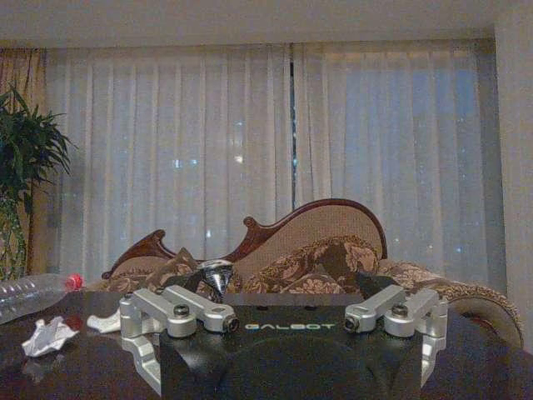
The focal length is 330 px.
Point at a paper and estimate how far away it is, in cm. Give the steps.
Pixel: (48, 337)
Endpoints: (35, 325), (58, 349)
Apparent size = √((58 − 35)² + (349 − 325)²) = 33 px
Physical size ≈ 4.1 cm
Depth = focal length × physical size / apparent size = 330 × 4.1 / 33 = 41.0 cm
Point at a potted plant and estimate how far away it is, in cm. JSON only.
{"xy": [32, 143], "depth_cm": 199.3}
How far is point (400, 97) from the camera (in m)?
2.664
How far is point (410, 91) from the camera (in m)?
2.665
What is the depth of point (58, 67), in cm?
275.6
